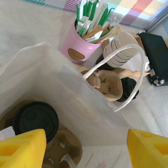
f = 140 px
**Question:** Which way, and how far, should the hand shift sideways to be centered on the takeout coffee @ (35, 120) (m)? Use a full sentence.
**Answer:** Compared with the fingertips, the takeout coffee @ (35, 120) sits off to the side by 0.094m left.

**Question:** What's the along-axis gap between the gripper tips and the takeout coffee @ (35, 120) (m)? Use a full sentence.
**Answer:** In the gripper's forward direction, the gap from the tips to the takeout coffee @ (35, 120) measures 0.134m.

